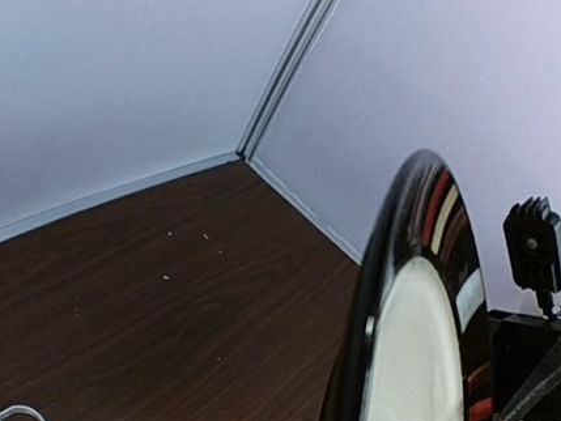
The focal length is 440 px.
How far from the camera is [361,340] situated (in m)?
0.077

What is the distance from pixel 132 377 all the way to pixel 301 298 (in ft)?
0.962

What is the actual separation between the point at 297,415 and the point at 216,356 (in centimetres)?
12.5

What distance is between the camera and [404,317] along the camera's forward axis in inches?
5.84

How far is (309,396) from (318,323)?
0.430 ft

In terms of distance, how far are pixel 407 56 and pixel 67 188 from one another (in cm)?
57.4

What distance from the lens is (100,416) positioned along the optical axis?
0.405 metres

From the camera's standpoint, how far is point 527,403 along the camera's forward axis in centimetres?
17.9

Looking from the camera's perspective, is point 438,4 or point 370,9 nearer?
point 438,4

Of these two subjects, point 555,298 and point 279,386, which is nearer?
point 555,298

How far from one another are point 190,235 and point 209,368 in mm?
224

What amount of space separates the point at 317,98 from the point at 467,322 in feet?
2.200

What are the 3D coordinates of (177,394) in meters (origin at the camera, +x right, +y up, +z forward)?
(-0.122, -0.206, 0.464)

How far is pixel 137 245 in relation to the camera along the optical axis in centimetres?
60.7

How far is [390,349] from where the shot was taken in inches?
5.58

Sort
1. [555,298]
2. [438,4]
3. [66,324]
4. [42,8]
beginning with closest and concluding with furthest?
[555,298], [42,8], [66,324], [438,4]

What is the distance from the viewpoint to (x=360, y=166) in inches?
31.42

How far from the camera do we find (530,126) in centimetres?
60.2

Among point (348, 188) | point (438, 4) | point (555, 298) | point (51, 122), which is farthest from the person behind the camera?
point (348, 188)

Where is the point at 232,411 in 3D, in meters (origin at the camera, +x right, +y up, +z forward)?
(-0.060, -0.232, 0.475)

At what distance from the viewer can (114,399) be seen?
16.84 inches

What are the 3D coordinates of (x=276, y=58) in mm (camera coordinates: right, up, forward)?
(-11, 283, 790)
